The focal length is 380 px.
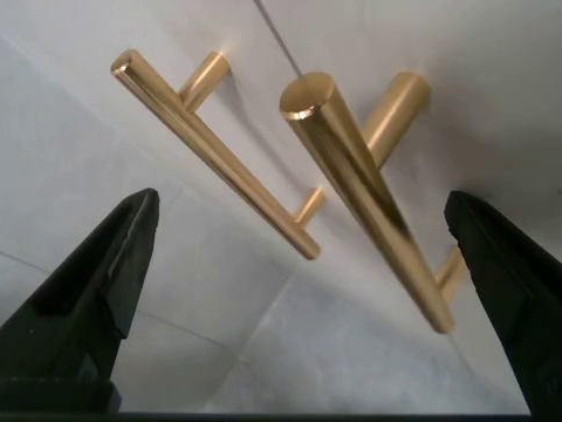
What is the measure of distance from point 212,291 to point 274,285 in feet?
0.519

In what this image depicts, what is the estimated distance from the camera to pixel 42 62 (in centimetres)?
38.6

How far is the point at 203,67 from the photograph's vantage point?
0.445ft

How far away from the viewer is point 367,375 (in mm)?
688

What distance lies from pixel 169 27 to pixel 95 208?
0.414 metres

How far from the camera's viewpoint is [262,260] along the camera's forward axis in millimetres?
764

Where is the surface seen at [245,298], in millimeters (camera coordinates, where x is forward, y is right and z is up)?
(791, -73, -181)

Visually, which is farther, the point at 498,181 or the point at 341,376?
the point at 341,376

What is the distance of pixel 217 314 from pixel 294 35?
71.2 cm

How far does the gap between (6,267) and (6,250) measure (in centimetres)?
2.6

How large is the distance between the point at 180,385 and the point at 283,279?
0.979 feet

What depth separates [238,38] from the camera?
125 mm

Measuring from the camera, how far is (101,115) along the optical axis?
0.444m

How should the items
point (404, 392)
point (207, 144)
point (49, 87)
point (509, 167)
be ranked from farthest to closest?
1. point (404, 392)
2. point (49, 87)
3. point (207, 144)
4. point (509, 167)

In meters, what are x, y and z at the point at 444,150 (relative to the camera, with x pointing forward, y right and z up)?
(0.113, 0.049, 0.018)

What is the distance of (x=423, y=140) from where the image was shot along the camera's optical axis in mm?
115

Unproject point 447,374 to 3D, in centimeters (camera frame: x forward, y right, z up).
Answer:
(62.4, 27.4, -26.8)

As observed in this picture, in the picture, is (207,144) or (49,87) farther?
(49,87)

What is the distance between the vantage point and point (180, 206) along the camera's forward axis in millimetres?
583

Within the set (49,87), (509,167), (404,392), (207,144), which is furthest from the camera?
(404,392)

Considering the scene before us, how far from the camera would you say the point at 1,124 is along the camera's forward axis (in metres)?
0.403

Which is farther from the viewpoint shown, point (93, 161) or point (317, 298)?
point (317, 298)

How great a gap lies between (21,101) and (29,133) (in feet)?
0.115
